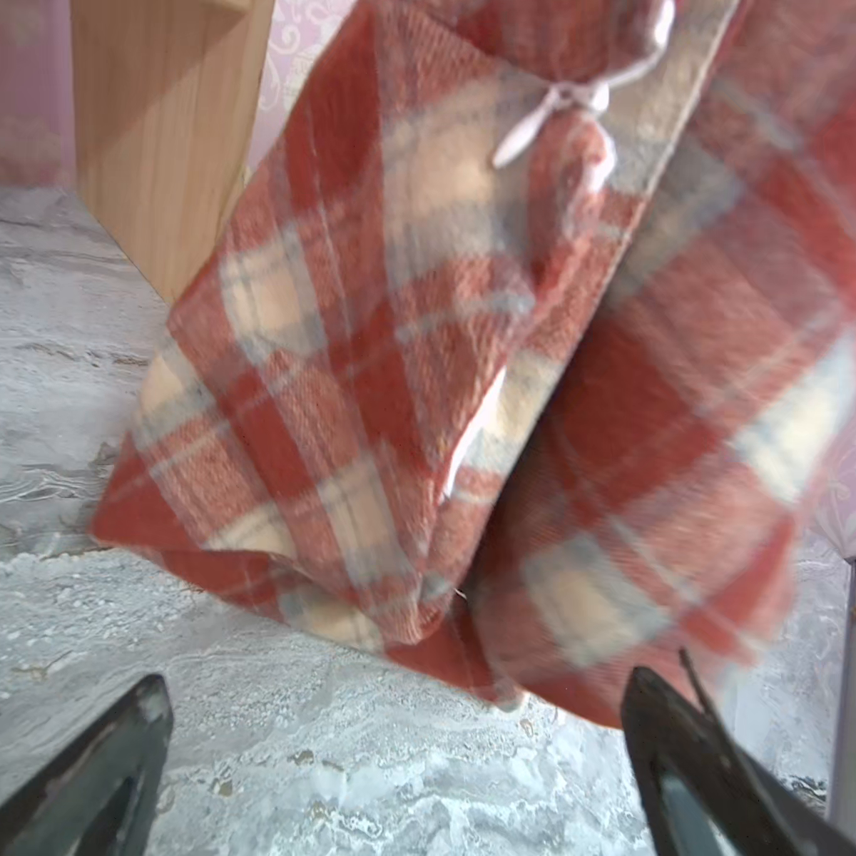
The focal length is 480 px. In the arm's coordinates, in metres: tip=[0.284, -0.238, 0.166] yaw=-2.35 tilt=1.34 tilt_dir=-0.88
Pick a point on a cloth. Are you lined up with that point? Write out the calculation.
Cloth: pixel (426, 301)
Going straight down, the gripper lands at: (246, 848)
Gap right in the picture ~ -0.008 m (as if seen from straight overhead; perspective puts the point's pixel right of the landing spot)
Gap up in the picture ~ 0.082 m
Picture right, in the arm's axes = (cos(yaw), sin(yaw)) = (cos(-2.35), sin(-2.35)) = (-0.703, -0.711)
Picture up, in the arm's axes = (-sin(yaw), cos(yaw)) = (0.711, -0.703)
Move = gap right * picture right + gap up * picture up = -0.008 * (-0.703, -0.711) + 0.082 * (0.711, -0.703) = (0.064, -0.052) m
New position = tip + move = (0.284, -0.238) + (0.064, -0.052) = (0.348, -0.290) m
Length of the move = sqrt(0.064**2 + (-0.052)**2) = 0.082 m
Lined up (within 0.02 m)? 0.082 >= 0.02, so no
